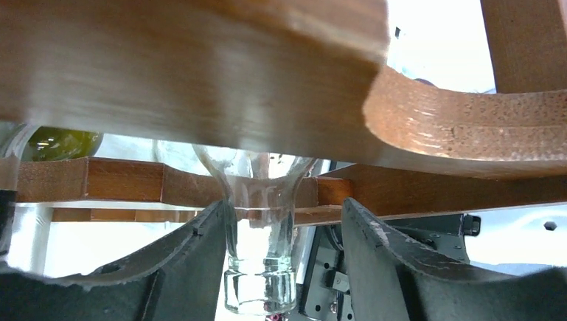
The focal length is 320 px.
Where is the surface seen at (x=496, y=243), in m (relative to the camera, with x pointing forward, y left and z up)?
(0.194, -0.133, -0.052)

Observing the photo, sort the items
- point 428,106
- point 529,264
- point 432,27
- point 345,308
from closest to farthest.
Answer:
point 428,106 → point 529,264 → point 345,308 → point 432,27

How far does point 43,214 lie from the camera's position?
0.641 feet

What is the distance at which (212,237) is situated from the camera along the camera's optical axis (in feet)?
0.380

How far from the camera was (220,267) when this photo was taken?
12.6cm

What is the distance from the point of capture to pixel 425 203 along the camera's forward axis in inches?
4.98

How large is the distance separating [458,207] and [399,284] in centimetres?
5.9

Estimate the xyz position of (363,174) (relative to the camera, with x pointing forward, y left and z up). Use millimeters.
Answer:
(159, -40, -7)

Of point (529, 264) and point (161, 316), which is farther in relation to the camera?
point (529, 264)

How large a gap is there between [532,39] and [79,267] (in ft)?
0.913

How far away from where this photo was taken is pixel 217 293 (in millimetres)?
120

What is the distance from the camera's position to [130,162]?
0.378 feet

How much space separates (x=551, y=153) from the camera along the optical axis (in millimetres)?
67

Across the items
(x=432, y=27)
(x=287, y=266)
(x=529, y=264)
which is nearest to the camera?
(x=287, y=266)

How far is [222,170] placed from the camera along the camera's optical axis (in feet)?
0.361

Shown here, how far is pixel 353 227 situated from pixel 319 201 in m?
0.040

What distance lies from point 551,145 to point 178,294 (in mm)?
94

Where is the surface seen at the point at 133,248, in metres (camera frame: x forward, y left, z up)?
(0.241, 0.114, -0.067)

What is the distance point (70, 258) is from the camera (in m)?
0.221

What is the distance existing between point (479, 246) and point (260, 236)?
16.0 cm

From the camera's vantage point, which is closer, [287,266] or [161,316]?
[161,316]

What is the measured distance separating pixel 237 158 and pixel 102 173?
4.7cm

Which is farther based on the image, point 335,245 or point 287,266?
point 335,245
